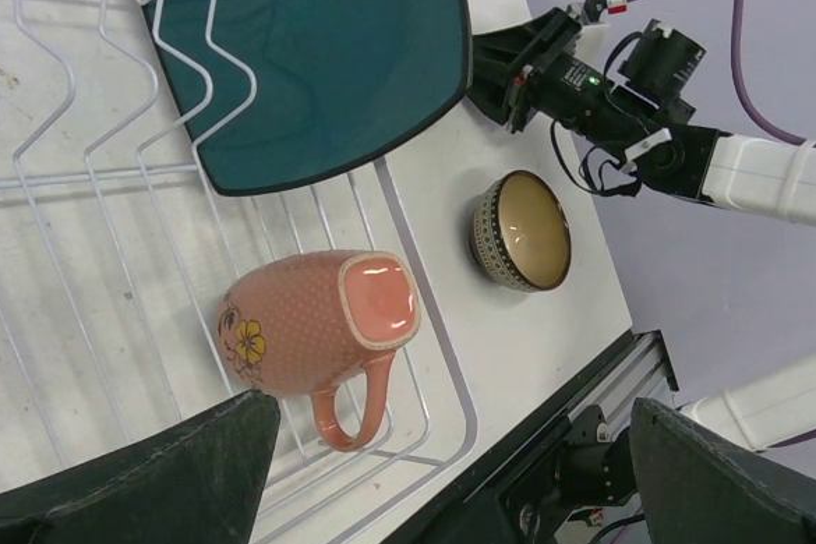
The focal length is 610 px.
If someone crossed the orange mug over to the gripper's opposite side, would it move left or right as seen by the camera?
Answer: Right
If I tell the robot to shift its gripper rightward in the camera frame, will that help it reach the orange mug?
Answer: No
